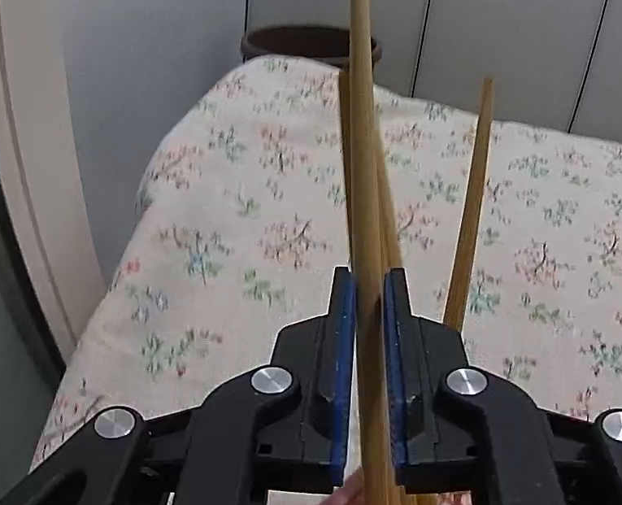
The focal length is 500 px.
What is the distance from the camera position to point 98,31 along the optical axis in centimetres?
48.8

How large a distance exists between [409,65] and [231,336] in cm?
90.7

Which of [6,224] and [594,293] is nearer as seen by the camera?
[6,224]

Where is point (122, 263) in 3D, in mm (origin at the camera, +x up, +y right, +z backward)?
(-10, -124, -315)

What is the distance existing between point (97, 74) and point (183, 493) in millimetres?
555

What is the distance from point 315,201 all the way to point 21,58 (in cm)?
26.7

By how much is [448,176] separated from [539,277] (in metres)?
0.15

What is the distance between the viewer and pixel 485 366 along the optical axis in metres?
0.30

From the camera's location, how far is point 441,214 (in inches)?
16.70

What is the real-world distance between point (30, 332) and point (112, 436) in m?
0.26

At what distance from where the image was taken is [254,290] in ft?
1.12

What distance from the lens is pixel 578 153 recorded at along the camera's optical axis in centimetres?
53.0

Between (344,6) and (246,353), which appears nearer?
(246,353)

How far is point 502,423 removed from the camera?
0.228 ft

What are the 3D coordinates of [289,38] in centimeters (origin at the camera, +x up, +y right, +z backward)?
(41.8, -5.0, -92.7)

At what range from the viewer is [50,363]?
0.30m

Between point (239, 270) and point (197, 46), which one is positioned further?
point (197, 46)

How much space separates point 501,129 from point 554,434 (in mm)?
547

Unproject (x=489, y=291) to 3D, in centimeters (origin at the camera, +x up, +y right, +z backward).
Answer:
(-3.2, 13.1, -35.6)

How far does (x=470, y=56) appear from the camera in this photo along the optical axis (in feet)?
3.29

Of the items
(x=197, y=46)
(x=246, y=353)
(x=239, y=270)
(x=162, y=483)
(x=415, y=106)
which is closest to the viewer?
(x=162, y=483)

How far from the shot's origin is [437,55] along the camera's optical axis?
1.02 meters

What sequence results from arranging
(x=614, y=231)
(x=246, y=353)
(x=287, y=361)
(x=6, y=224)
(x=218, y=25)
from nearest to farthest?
(x=287, y=361) < (x=6, y=224) < (x=246, y=353) < (x=614, y=231) < (x=218, y=25)
